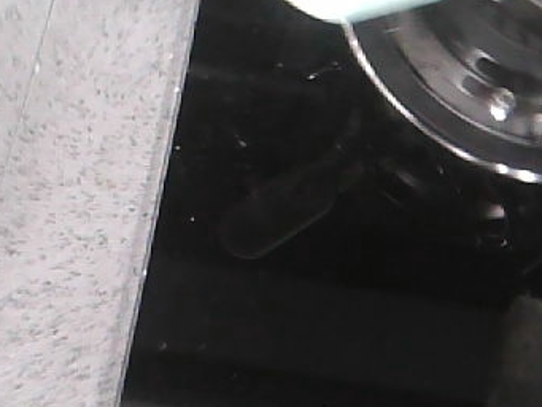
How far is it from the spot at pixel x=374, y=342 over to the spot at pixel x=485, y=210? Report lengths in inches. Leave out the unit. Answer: 2.9
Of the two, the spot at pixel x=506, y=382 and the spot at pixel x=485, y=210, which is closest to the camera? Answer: spot at pixel x=506, y=382
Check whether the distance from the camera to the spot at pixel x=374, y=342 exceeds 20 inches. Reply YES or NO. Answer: NO
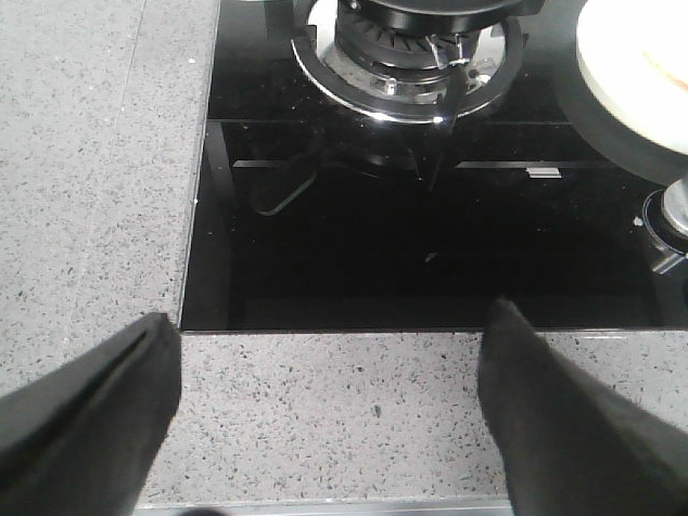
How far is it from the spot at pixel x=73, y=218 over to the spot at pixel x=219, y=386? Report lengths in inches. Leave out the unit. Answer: 5.7
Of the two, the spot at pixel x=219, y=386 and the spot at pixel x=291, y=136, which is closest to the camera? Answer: spot at pixel x=219, y=386
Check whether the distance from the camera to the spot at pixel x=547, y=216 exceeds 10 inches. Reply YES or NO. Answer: YES
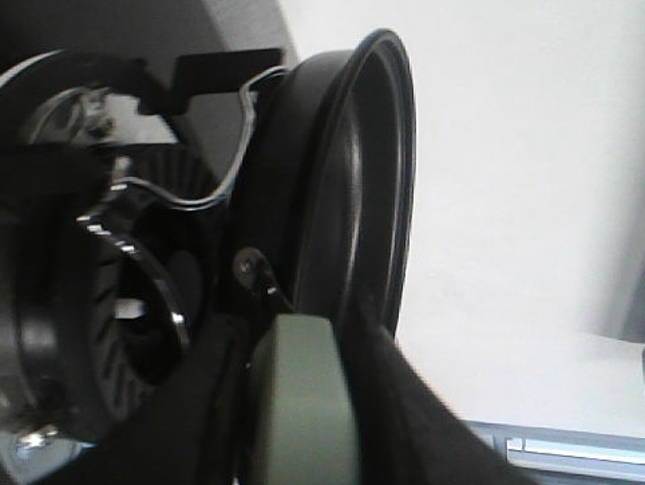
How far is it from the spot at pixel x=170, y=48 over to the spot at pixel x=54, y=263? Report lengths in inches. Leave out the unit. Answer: 6.0
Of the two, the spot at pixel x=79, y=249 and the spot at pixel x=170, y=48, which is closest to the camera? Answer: spot at pixel x=79, y=249
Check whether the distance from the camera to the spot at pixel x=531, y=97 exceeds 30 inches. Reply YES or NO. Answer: NO
